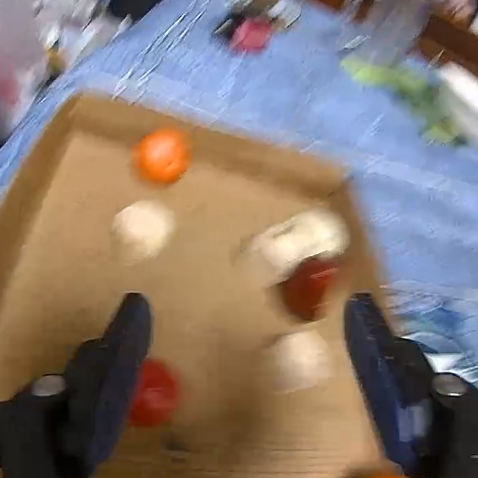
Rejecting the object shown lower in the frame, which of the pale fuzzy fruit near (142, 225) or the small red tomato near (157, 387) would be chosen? The pale fuzzy fruit.
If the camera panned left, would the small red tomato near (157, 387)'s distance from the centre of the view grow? No.
